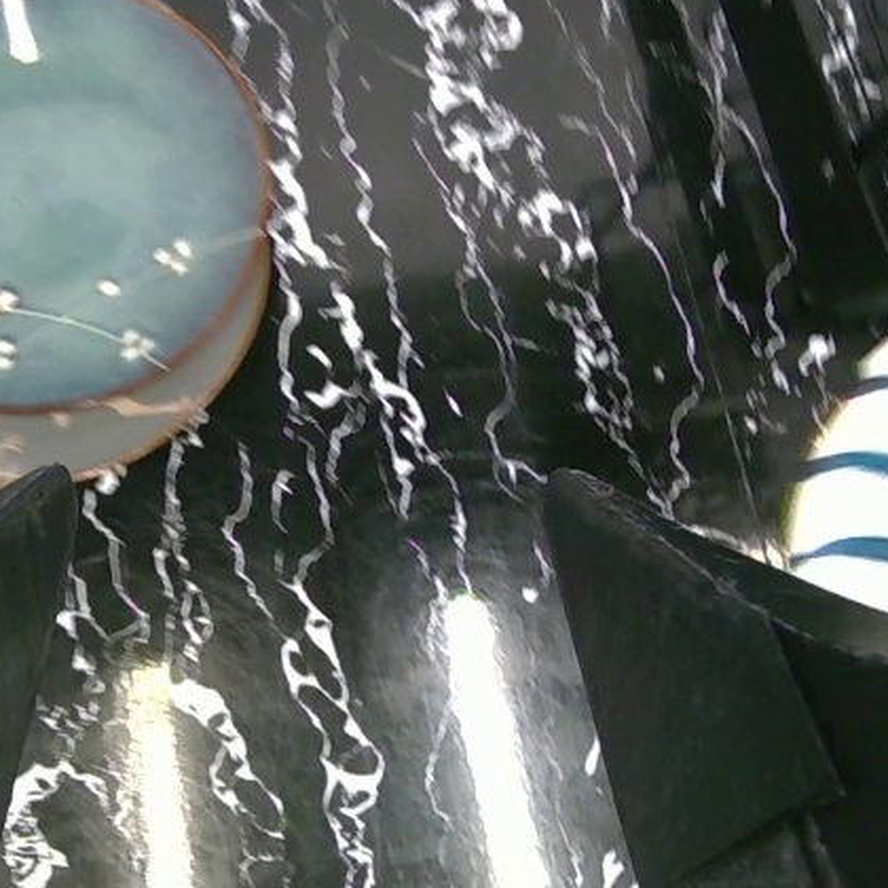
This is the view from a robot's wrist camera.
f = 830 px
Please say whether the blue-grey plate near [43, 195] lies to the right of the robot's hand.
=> No
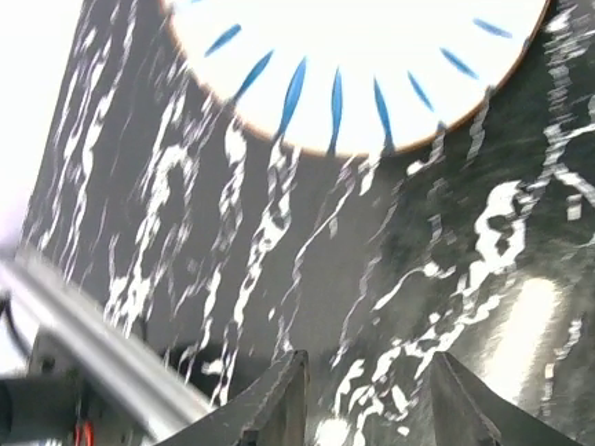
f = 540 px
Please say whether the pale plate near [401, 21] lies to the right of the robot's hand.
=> Yes
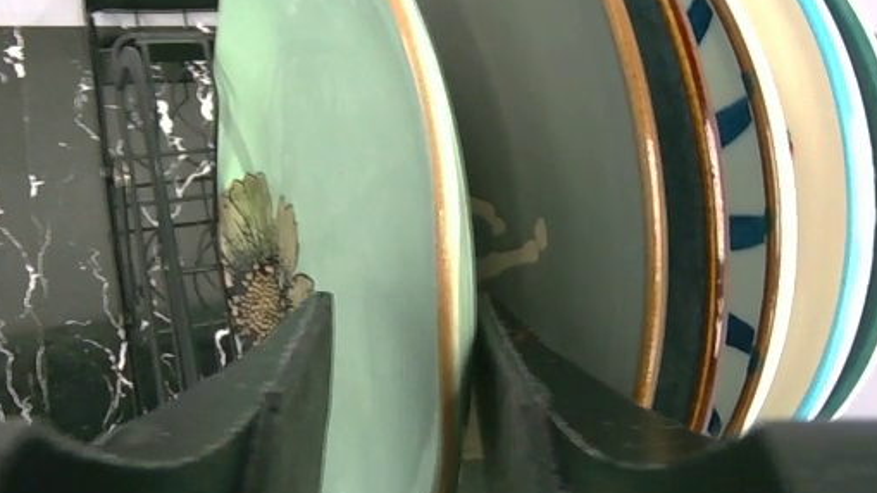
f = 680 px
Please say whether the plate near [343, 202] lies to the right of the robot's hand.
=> No
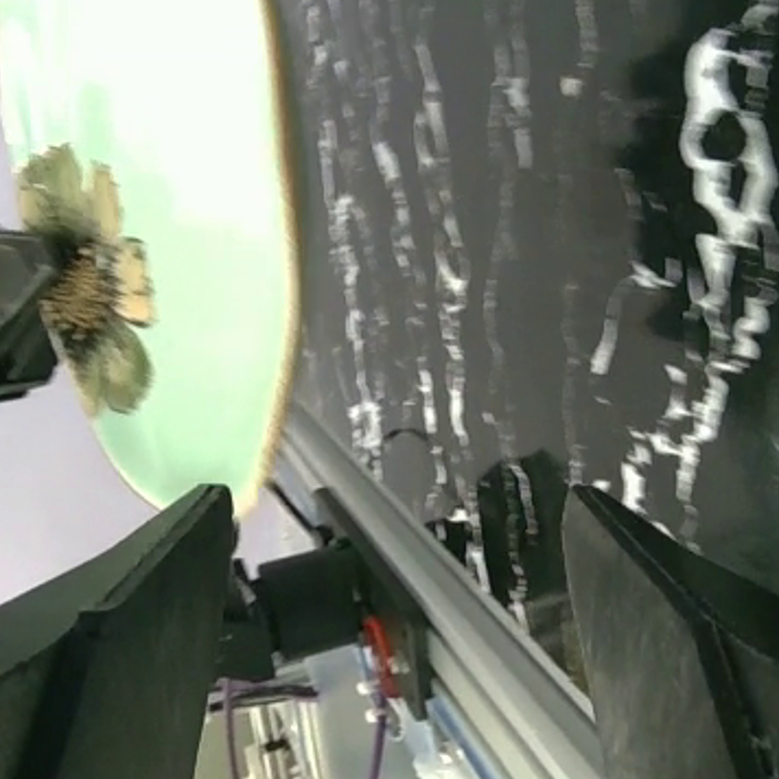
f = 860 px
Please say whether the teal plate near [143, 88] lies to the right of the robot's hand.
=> No
